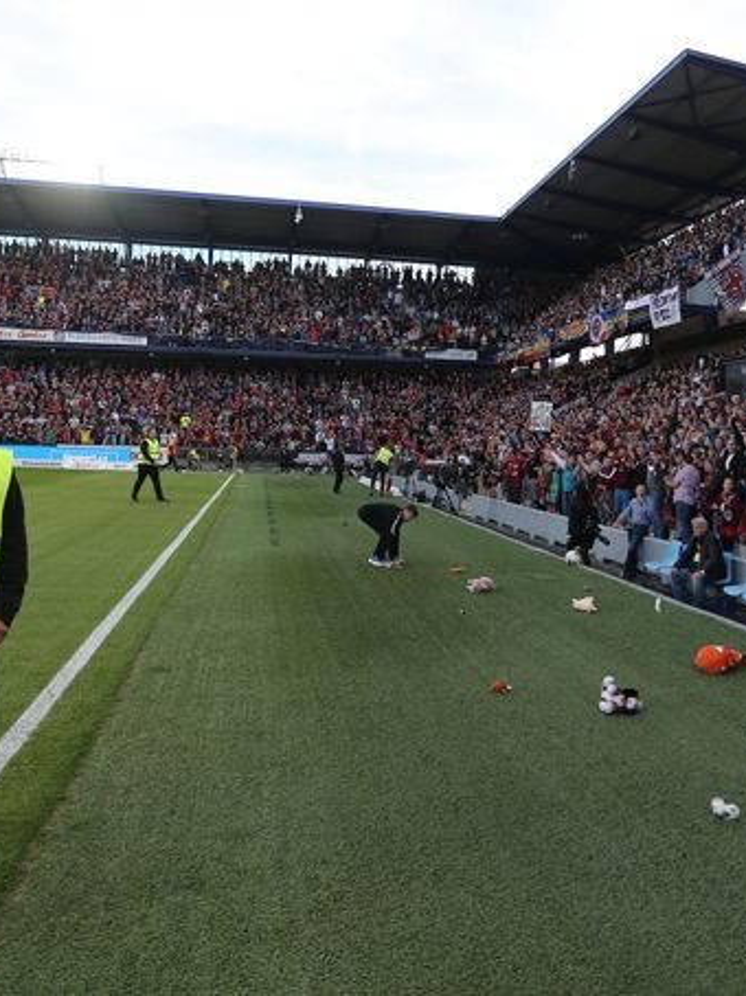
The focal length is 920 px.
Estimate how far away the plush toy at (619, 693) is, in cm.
649.2
